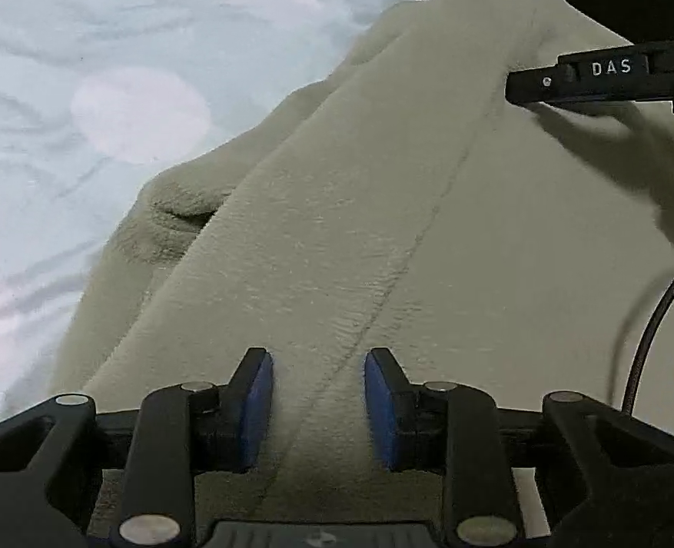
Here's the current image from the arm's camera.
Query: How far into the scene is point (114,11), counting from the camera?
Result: 0.265 metres
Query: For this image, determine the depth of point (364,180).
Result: 0.166 metres
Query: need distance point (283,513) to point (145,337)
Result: 0.053 metres
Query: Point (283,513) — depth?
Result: 0.127 metres
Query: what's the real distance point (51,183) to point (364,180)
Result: 0.125 metres
